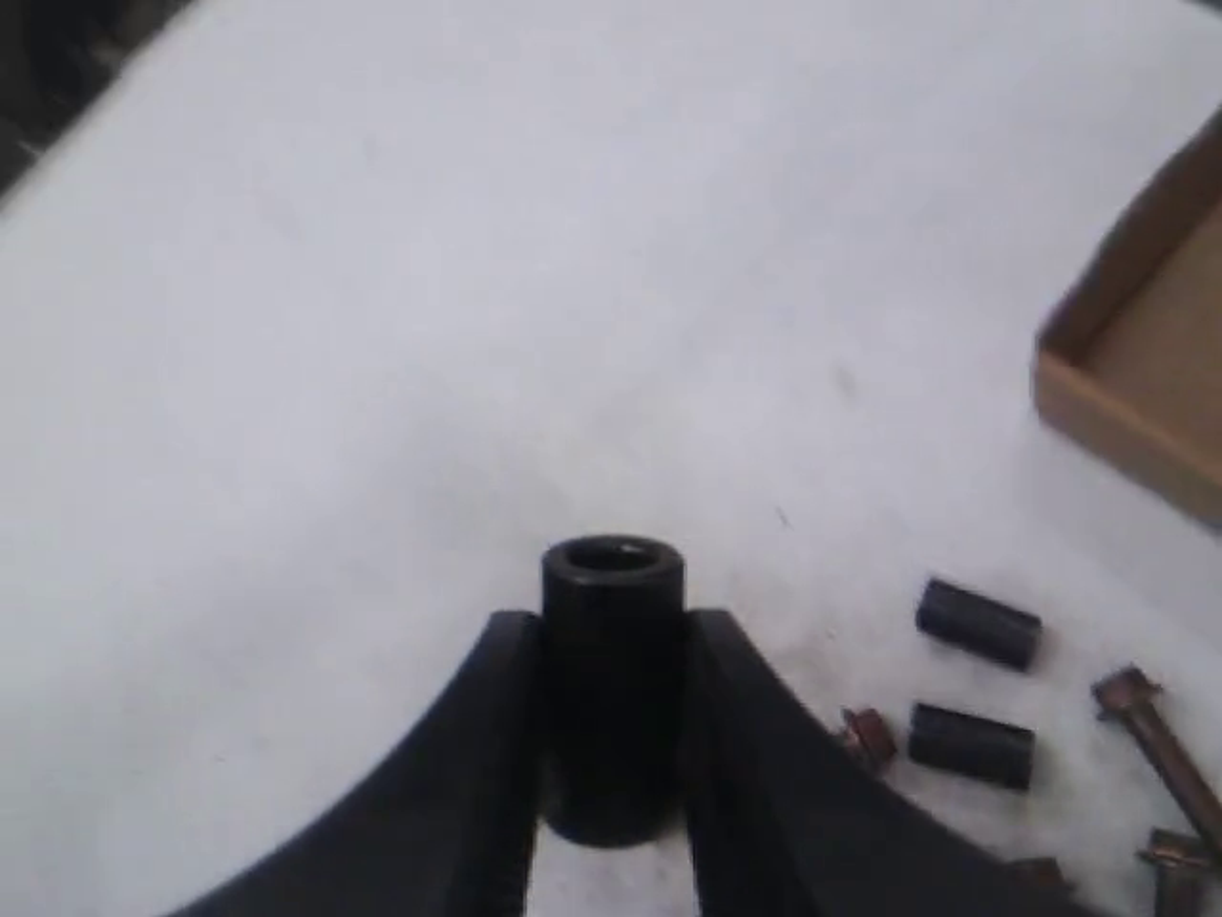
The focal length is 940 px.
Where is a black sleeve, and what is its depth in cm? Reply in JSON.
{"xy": [611, 690], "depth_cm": 10.9}
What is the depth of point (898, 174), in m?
0.39
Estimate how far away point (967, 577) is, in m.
0.32
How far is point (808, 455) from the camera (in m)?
0.36
